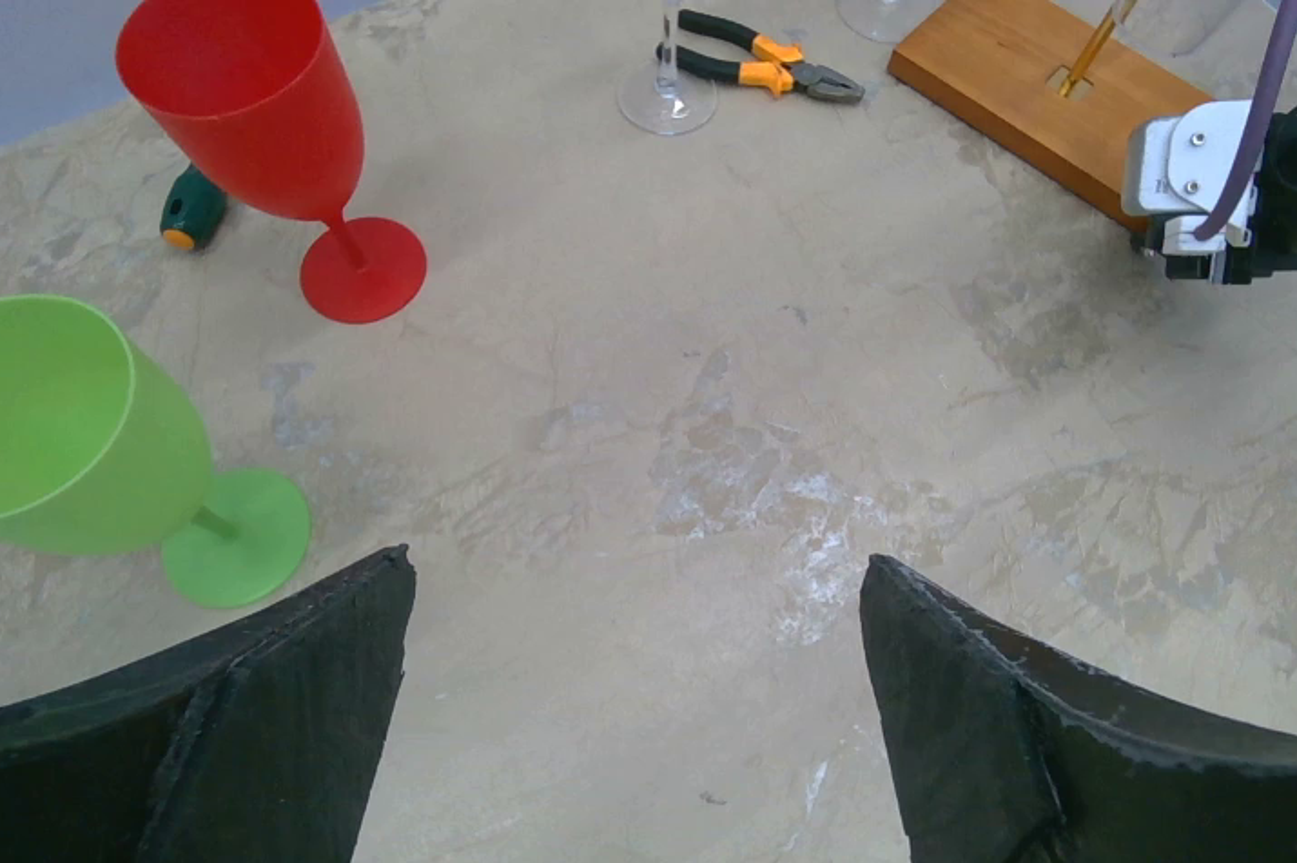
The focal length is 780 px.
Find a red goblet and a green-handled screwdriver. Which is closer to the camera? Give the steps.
Red goblet: at (233, 71), depth: about 34.7 cm
Green-handled screwdriver: at (195, 200), depth: about 45.4 cm
Comparison: 34.7 < 45.4
Answer: red goblet
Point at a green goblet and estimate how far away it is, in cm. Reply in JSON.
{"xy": [55, 461], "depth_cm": 31.0}
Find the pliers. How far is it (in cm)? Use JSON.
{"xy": [782, 71], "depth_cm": 52.3}
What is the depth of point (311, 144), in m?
0.334
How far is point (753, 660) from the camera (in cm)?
39.1
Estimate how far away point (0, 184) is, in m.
0.479
